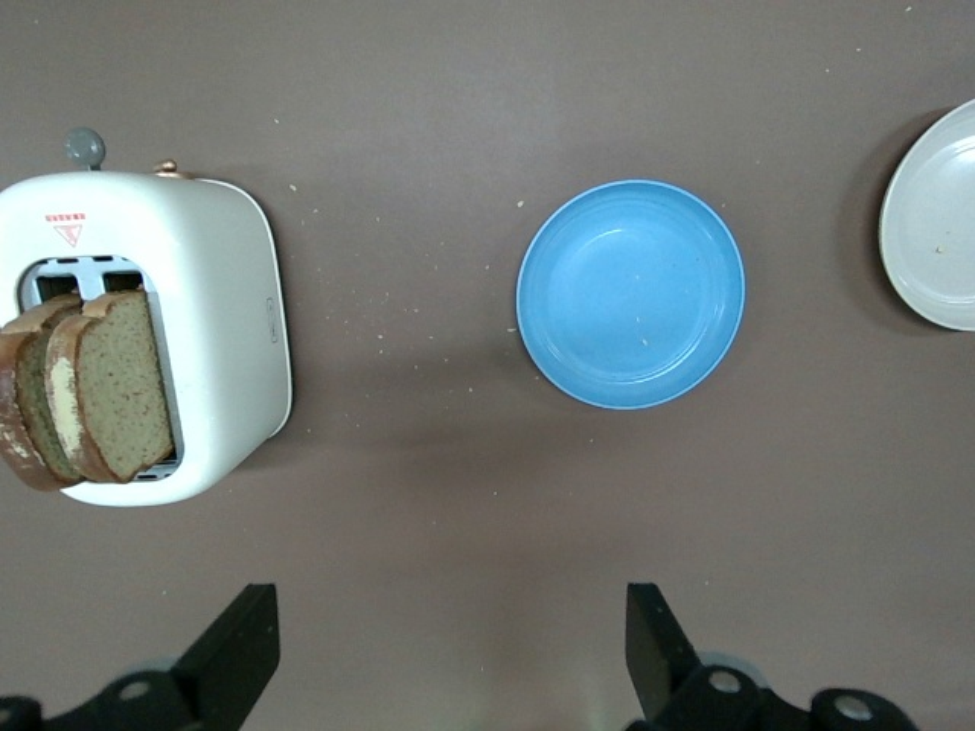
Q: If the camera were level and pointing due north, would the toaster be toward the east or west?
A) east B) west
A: B
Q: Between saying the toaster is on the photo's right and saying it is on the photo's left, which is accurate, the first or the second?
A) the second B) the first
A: A
